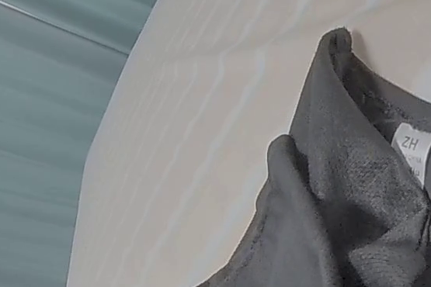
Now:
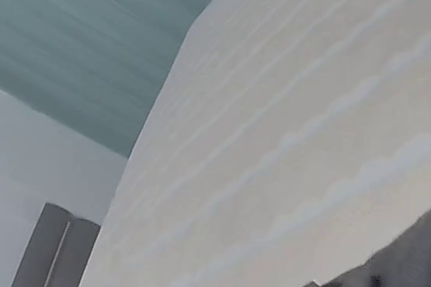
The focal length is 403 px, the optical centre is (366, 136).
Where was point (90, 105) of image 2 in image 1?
[19, 262]
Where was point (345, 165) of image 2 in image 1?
[180, 268]
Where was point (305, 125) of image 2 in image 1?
[158, 241]
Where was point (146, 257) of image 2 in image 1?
out of view
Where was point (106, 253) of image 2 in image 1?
out of view
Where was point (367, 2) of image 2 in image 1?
[182, 122]
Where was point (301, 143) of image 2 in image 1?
[158, 257]
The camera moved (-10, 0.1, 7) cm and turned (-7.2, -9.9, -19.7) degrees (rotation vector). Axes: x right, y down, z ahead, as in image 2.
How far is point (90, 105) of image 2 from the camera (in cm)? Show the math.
Same point in image 1: (19, 262)
Lens distortion: too large to triangulate
Depth ≈ 194.3 cm
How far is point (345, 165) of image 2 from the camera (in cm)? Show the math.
Same point in image 1: (180, 268)
Lens distortion: too large to triangulate
Depth ≈ 25.2 cm
